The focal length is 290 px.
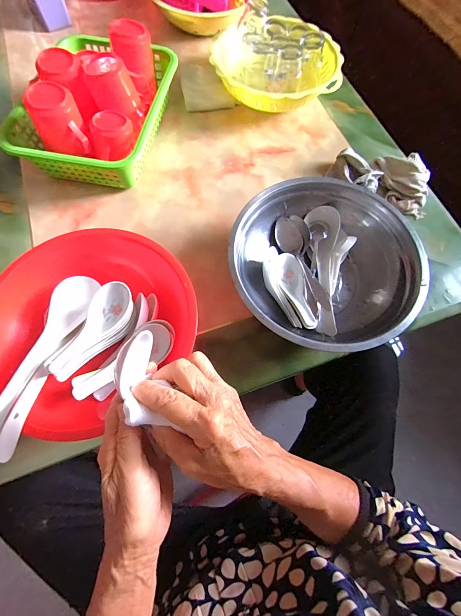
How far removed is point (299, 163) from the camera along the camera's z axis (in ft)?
1.767

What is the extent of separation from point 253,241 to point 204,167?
0.205 m

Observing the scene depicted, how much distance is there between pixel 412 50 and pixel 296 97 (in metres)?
0.647

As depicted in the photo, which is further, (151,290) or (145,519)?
(151,290)

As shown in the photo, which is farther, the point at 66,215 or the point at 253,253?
the point at 66,215

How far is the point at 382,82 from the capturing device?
991 mm

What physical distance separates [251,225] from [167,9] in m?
0.581

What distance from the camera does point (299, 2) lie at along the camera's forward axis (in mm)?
1102

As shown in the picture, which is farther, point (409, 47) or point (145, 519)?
point (409, 47)

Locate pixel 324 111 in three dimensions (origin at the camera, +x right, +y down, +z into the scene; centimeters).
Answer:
(19.0, -39.7, 58.2)

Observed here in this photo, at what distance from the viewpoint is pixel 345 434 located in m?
0.483

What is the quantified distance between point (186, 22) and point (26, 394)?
787 mm

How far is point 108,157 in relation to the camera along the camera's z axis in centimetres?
45.1

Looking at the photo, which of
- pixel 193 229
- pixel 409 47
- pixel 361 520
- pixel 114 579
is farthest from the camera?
pixel 409 47

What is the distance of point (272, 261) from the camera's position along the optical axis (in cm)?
42.8

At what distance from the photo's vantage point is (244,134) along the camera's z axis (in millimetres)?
554

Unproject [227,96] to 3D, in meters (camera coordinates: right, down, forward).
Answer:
(-0.006, -0.424, 0.577)

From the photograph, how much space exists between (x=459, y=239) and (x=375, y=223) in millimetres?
173

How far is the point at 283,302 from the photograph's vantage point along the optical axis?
41.1cm

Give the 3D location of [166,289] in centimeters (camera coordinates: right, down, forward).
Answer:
(-8.7, -2.5, 38.9)

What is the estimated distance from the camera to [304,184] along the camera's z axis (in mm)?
427

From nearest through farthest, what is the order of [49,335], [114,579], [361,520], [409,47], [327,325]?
[114,579], [361,520], [49,335], [327,325], [409,47]

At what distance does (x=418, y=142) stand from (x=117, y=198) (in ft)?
3.307
